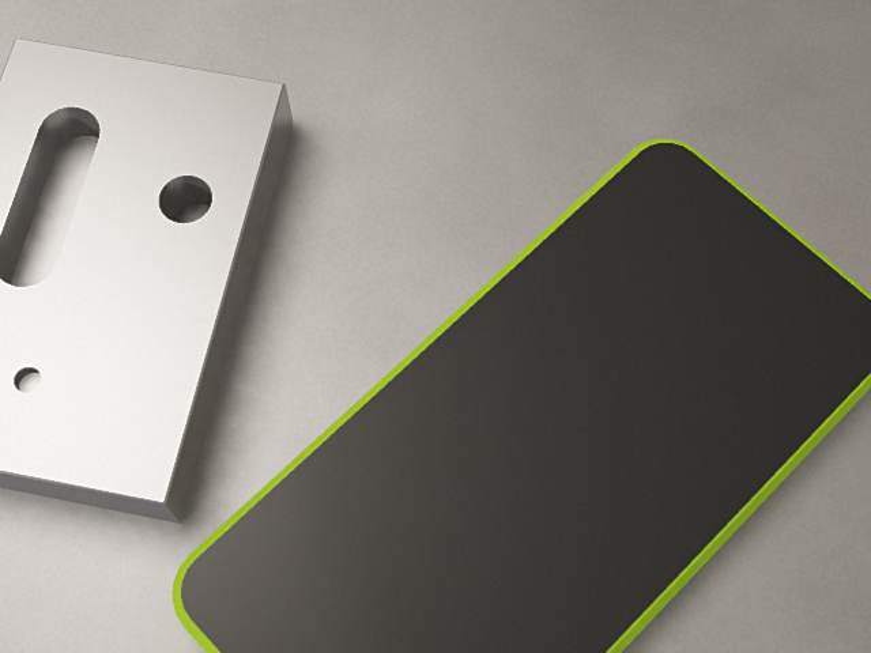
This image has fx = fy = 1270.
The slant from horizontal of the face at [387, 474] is 0 degrees.
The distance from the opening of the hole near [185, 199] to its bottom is 1.3 cm.
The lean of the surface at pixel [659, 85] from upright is 90 degrees.
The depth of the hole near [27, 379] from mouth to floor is 0.4 cm.
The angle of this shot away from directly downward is 22 degrees.
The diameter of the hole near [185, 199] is 1.1 cm.
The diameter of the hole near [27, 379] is 0.6 cm.
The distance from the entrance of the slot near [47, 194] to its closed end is 1.2 cm.
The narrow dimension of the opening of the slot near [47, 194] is 1.3 cm.
